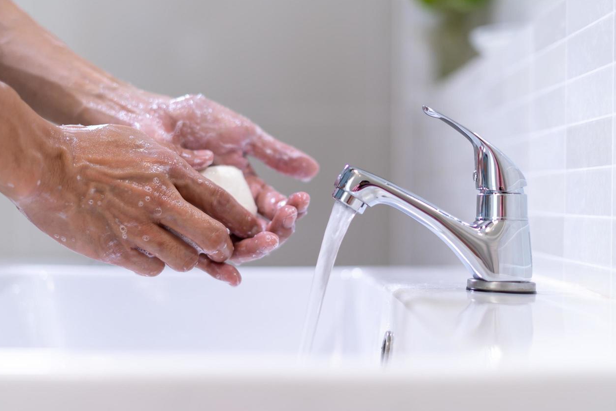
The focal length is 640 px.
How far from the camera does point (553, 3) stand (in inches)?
40.7

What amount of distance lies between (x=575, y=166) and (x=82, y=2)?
1.46 meters

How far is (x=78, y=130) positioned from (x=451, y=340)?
0.38m

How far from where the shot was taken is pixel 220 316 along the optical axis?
86 cm

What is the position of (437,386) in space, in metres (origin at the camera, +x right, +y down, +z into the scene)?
(0.07, 0.09, 0.33)

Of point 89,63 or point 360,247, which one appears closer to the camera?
point 89,63

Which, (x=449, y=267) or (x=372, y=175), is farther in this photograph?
(x=449, y=267)

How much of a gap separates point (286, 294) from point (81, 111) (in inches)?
14.1

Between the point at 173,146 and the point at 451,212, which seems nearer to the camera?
the point at 173,146

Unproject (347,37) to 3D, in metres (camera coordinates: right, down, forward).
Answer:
(0.11, -0.47, 1.79)

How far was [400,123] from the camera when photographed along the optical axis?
68.8 inches

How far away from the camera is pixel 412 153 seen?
5.33ft

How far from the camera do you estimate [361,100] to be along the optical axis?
1.80 meters

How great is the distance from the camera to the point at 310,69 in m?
1.79

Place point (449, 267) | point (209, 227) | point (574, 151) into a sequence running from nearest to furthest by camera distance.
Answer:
point (209, 227)
point (574, 151)
point (449, 267)

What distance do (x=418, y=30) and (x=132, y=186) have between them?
1191mm

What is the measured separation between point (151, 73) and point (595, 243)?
1364 millimetres

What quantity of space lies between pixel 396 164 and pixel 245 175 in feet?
3.28

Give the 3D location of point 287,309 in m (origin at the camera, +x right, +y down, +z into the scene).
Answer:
(-0.03, 0.14, 0.86)

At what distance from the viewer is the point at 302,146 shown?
1783 mm

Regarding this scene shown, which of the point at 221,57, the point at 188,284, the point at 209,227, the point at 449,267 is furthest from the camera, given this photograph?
the point at 221,57

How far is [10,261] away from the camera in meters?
1.59

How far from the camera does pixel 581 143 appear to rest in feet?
2.26
